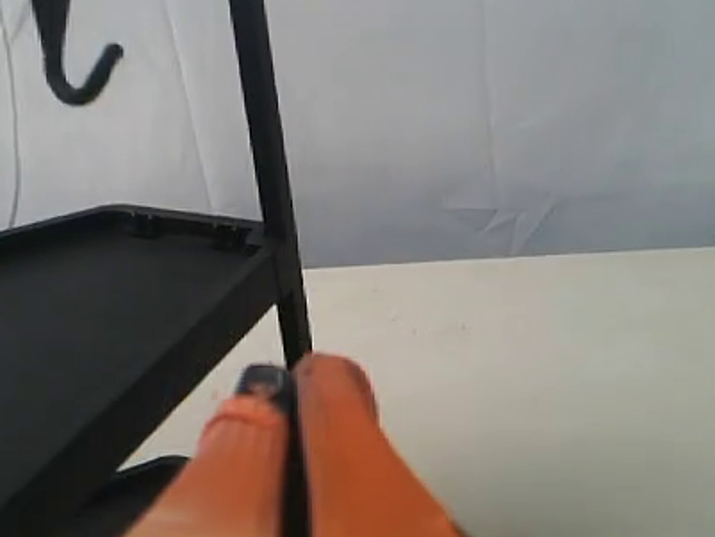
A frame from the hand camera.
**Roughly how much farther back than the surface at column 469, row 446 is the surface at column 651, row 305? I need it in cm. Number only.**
10.2

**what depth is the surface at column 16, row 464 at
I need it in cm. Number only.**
26.2

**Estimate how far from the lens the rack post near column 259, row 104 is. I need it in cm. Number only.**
33.1

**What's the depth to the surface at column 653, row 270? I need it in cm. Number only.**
65.6

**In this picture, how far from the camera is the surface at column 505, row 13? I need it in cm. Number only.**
65.0

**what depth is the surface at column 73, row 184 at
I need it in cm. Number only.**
78.4

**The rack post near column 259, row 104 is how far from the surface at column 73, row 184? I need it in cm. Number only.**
50.4

